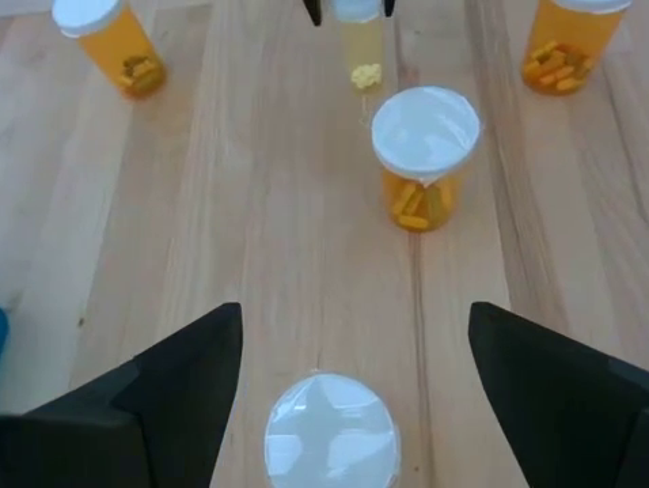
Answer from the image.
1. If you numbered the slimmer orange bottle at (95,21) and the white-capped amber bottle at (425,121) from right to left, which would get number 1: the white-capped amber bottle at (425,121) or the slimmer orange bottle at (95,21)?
The white-capped amber bottle.
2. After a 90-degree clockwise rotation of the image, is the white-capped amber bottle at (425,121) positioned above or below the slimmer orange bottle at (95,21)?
Below.
